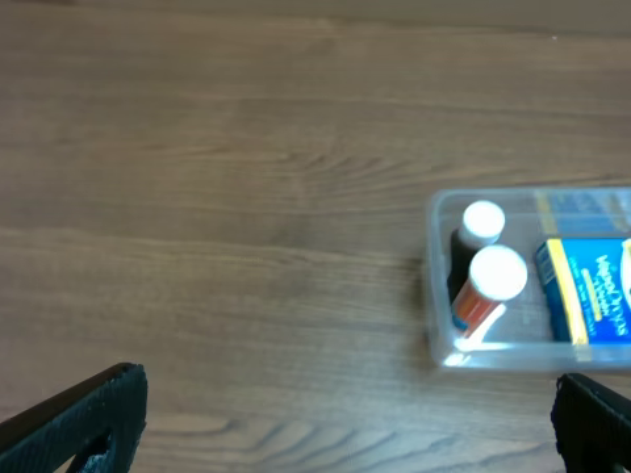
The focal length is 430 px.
Q1. Please give distance of the spot at (x=576, y=351) from the spot at (x=159, y=426). (in millimeters) Return JSON.
A1. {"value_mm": 327}

Q2. How far away from the viewer does the spot at (x=51, y=390) sit? (in millimeters) Return JSON.
A2. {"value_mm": 376}

Q3. In this image, which is closer: the spot at (x=355, y=20) or the spot at (x=537, y=259)? Return JSON.
A3. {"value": "spot at (x=537, y=259)"}

Q4. Guess how far the spot at (x=91, y=268) is from the lens. (in millimeters) Return JSON.
A4. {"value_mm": 431}

